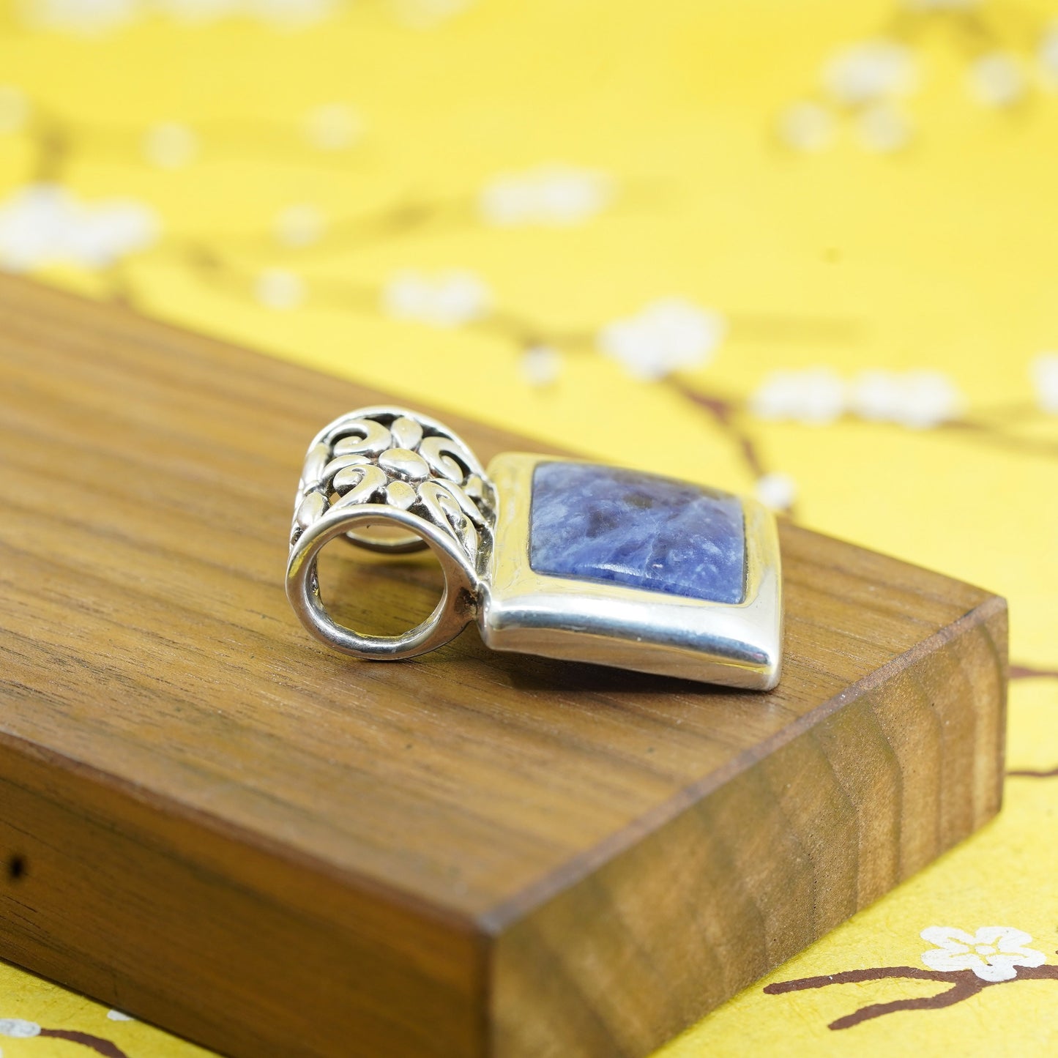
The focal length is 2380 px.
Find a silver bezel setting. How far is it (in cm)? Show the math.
Location: (629, 610)
Edge pixels: (489, 567), (781, 641)
Apparent size = √((781 − 489)² + (641 − 567)²) = 301 px
True size ≈ 1.7 cm
Distance from the camera = focal length × true size ÷ apparent size = 2380 × 1.7 ÷ 301 = 13.4 cm
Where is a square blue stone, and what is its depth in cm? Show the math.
Location: (637, 532)
Edge pixels: (531, 507), (745, 556)
Apparent size = √((745 − 531)² + (556 − 507)²) = 220 px
True size ≈ 1.3 cm
Distance from the camera = focal length × true size ÷ apparent size = 2380 × 1.3 ÷ 220 = 14.1 cm
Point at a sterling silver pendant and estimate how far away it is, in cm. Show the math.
Location: (545, 551)
Edge pixels: (299, 496), (777, 611)
Apparent size = √((777 − 299)² + (611 − 496)²) = 492 px
True size ≈ 2.9 cm
Distance from the camera = focal length × true size ÷ apparent size = 2380 × 2.9 ÷ 492 = 14.0 cm
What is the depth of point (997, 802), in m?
0.151
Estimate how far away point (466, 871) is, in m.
0.126
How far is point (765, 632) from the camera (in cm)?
13.6
